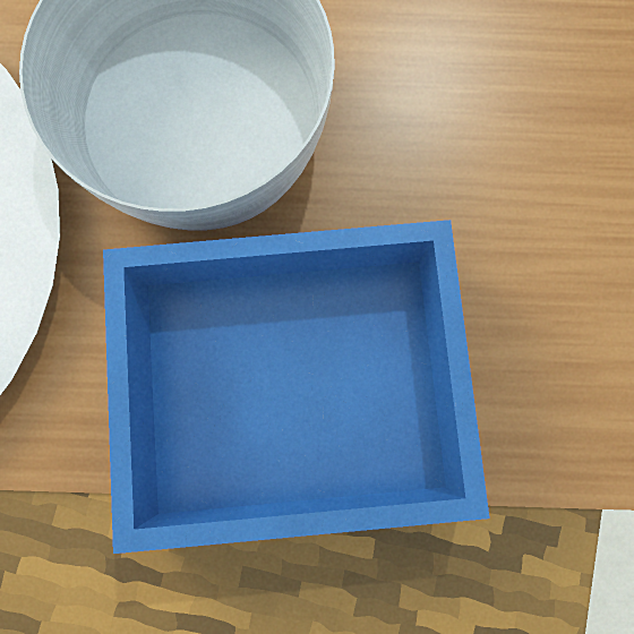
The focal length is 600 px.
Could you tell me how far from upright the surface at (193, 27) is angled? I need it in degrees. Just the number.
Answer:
90
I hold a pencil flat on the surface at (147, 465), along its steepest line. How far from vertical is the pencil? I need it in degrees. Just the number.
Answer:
0
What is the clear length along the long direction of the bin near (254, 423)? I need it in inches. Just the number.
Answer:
5.0
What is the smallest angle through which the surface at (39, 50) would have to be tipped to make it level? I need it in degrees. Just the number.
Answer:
86
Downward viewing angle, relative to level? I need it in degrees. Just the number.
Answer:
81
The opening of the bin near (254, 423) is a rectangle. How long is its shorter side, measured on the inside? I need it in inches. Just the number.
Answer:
4.0
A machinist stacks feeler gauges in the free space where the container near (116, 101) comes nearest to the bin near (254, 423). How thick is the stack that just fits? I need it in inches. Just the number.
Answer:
0.4
